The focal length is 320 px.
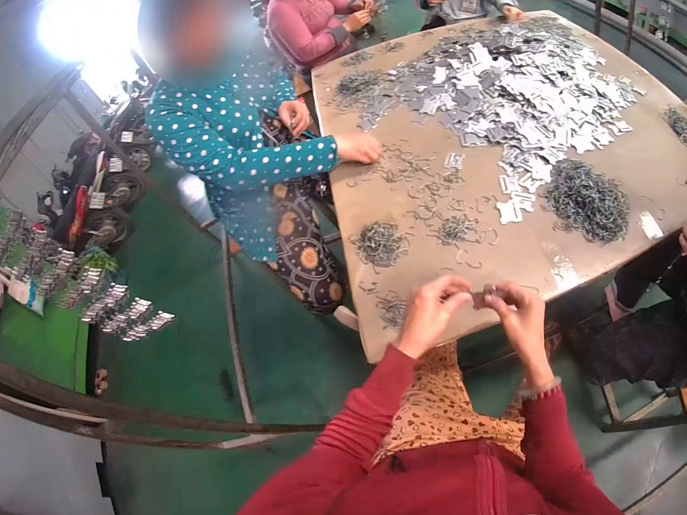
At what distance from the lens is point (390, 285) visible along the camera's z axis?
59.4 centimetres

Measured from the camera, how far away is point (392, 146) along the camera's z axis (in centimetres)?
76.5

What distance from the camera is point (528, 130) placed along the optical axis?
60.8 centimetres

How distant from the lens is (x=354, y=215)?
0.704 m

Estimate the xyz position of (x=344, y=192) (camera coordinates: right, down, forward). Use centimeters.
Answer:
(0.2, -15.6, 75.3)

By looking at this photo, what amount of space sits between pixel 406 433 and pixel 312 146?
0.630 metres

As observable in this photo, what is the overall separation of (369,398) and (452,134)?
2.086ft

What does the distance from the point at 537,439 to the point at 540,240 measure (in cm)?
36.6

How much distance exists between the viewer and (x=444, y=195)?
0.639m

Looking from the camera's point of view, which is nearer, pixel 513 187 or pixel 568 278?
pixel 568 278

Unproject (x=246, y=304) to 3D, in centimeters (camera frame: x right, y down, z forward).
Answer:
(-54.1, 25.9, 168.3)

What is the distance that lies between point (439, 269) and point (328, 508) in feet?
1.537

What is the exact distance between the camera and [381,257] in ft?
2.044

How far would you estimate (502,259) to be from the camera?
52.5cm

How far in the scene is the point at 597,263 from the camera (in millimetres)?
443

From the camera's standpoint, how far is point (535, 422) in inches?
12.47

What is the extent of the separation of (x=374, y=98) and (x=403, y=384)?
83.7cm

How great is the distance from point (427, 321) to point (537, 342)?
0.507 feet

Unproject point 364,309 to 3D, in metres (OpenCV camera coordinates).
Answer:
(0.038, 0.099, 0.590)
